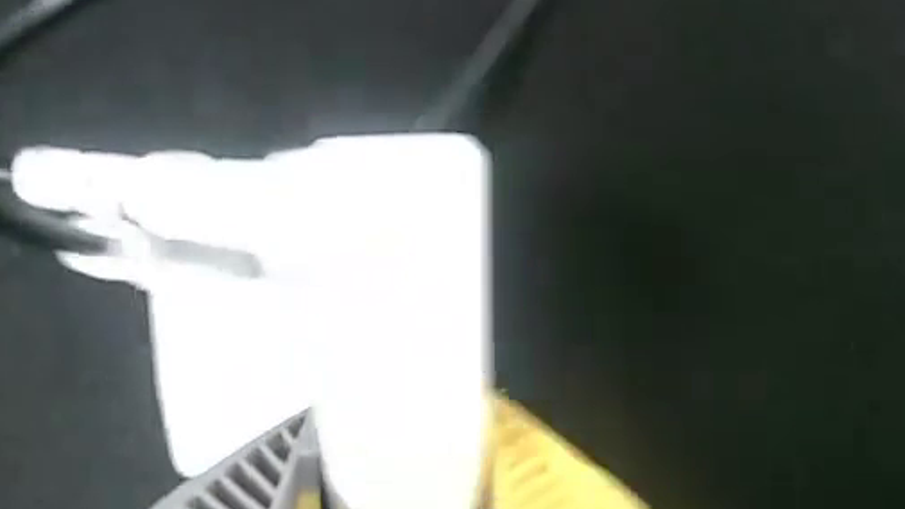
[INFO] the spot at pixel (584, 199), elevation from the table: 0.0 centimeters
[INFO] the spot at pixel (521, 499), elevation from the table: 4.9 centimeters
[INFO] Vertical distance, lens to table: 15.3 centimeters
